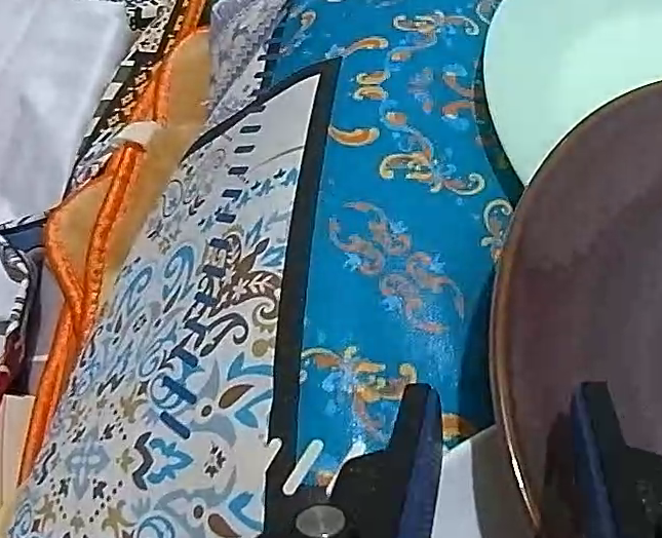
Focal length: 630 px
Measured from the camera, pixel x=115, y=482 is 6.5 inches away.
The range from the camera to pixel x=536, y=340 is 4.9 inches.
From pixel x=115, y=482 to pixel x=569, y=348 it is 5.0 inches.
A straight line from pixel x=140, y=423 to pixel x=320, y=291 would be 2.6 inches long.
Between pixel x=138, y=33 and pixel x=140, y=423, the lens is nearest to pixel x=140, y=423.
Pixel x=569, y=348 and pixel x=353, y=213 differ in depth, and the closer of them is pixel x=569, y=348.
